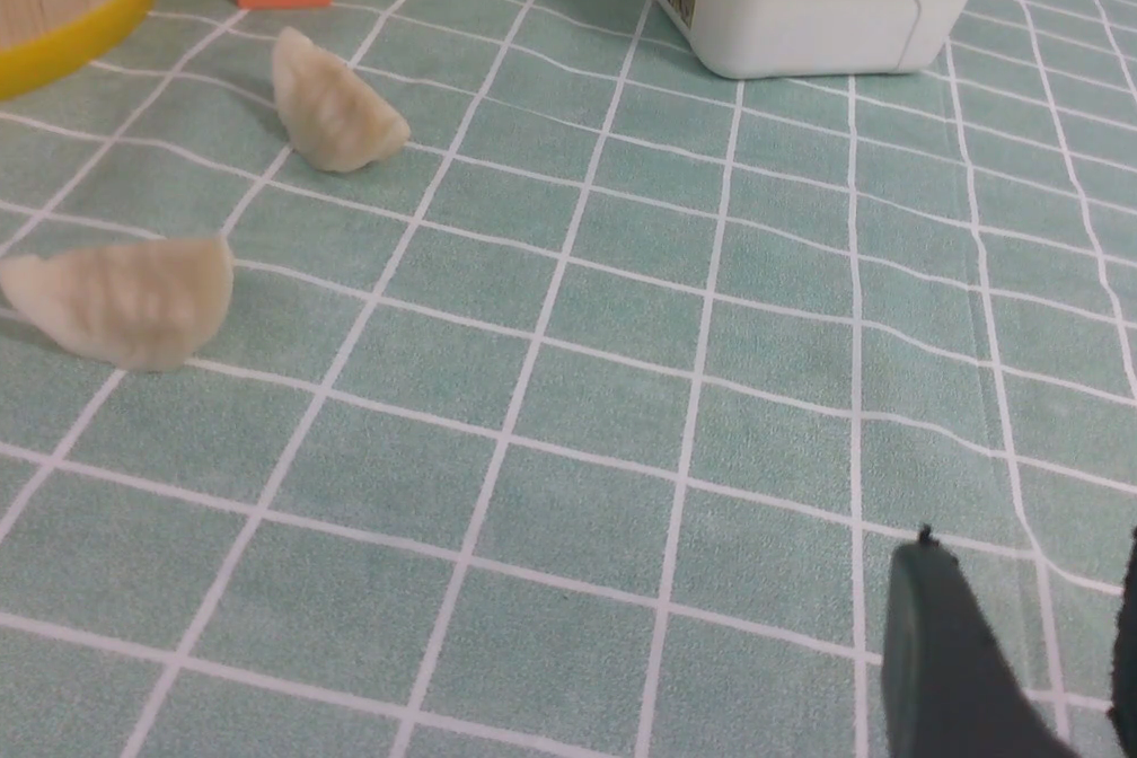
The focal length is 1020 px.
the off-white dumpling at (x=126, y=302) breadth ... 3.1cm
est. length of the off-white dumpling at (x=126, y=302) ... 5.2cm
